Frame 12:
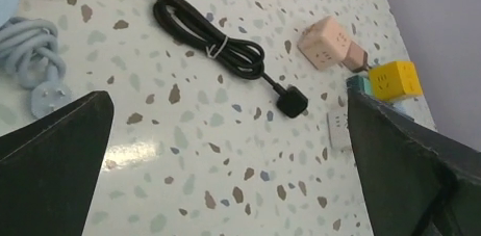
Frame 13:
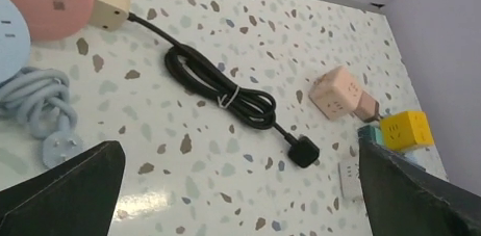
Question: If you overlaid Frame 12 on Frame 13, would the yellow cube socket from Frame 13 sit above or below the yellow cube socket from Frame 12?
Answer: below

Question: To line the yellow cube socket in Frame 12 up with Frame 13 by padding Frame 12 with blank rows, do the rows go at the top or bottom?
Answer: top

